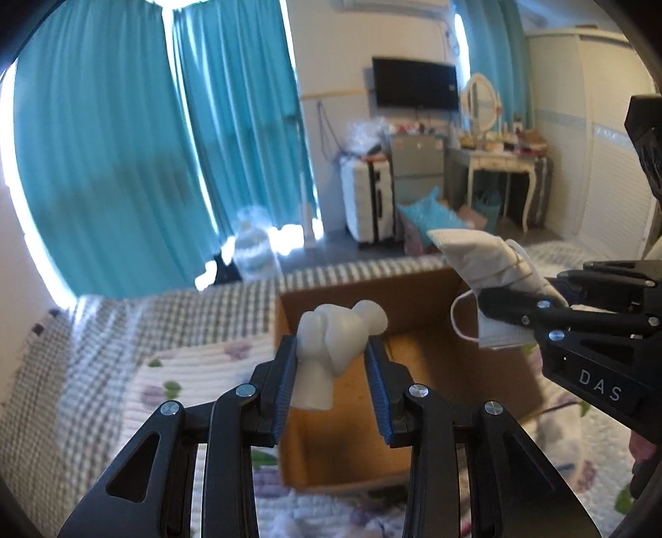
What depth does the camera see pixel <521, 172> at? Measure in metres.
about 1.61m
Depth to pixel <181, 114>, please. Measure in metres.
about 1.45m
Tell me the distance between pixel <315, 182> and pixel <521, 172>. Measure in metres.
about 1.83m
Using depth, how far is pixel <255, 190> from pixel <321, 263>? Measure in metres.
about 0.86m
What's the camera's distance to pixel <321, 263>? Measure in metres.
about 1.81m
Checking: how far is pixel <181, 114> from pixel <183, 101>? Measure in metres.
about 0.11m
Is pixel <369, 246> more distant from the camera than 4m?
no
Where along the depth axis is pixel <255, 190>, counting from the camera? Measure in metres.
about 1.97m
